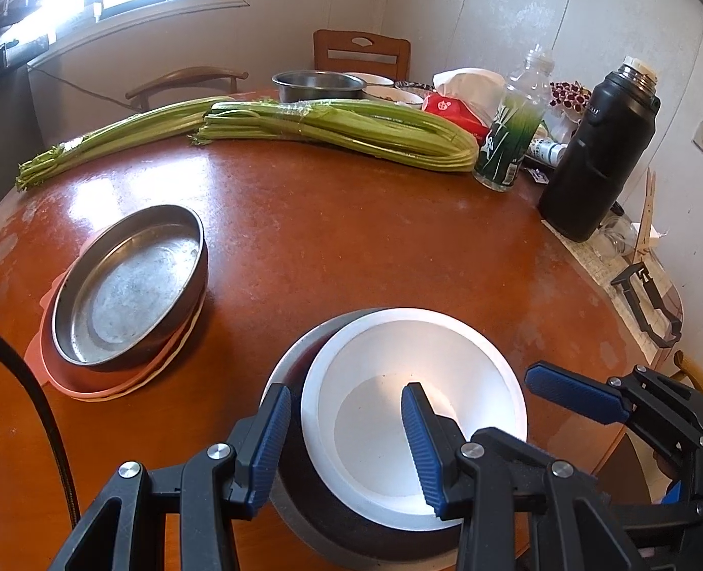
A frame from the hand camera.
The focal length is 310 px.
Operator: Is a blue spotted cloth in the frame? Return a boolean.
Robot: False
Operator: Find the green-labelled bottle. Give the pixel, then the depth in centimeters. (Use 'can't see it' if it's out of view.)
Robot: column 510, row 128, 33.6 cm
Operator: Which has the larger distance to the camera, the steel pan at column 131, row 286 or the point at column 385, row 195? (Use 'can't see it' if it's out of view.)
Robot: The point at column 385, row 195
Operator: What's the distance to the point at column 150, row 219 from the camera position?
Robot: 21.0 cm
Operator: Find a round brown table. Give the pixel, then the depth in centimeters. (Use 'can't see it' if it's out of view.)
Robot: column 352, row 240, 28.3 cm
